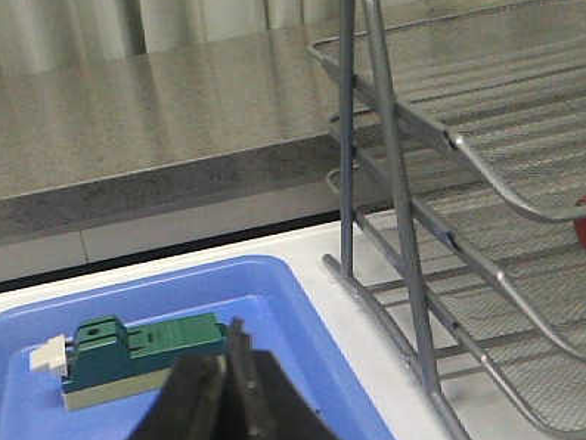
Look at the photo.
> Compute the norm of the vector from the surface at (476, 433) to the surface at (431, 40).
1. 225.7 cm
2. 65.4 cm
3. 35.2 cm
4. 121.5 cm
3
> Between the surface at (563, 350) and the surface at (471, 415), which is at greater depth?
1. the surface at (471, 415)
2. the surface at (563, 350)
1
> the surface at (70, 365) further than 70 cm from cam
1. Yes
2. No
2
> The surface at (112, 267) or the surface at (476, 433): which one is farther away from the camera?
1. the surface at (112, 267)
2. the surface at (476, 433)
1
